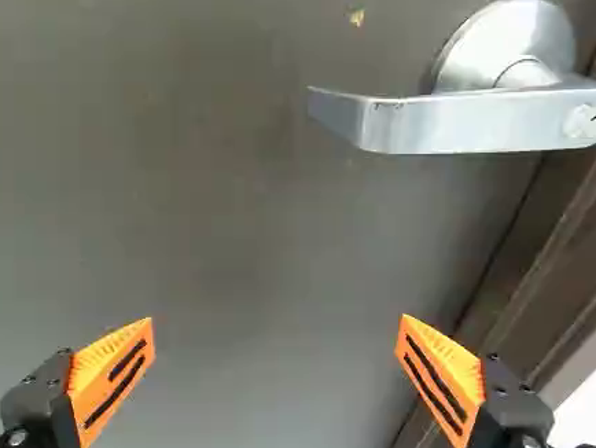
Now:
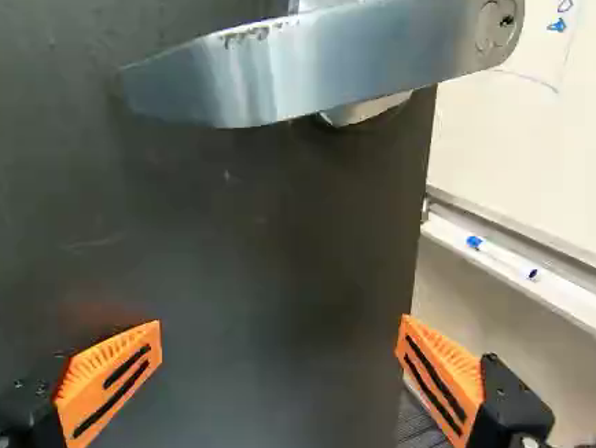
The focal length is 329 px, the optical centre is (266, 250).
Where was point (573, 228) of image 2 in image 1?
hidden
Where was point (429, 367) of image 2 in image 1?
on the gripper
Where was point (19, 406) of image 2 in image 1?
on the gripper
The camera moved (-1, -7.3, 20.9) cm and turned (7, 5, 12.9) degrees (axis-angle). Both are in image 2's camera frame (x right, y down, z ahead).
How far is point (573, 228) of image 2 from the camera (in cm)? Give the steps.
In image 1: hidden, so can't triangulate
Estimated depth: about 46.5 cm
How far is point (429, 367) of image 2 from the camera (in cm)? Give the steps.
In image 1: it moves with the camera, so can't triangulate
Estimated depth: about 14.7 cm
